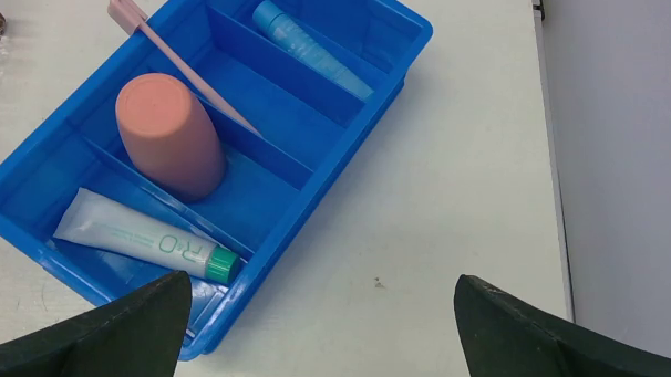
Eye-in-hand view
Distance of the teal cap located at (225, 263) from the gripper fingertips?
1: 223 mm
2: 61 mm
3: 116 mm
1
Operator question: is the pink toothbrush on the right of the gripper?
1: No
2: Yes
1
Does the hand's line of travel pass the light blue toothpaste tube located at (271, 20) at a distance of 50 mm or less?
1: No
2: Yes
1
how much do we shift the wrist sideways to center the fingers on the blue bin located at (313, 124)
Left by 13 mm.
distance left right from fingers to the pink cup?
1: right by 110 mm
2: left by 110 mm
2
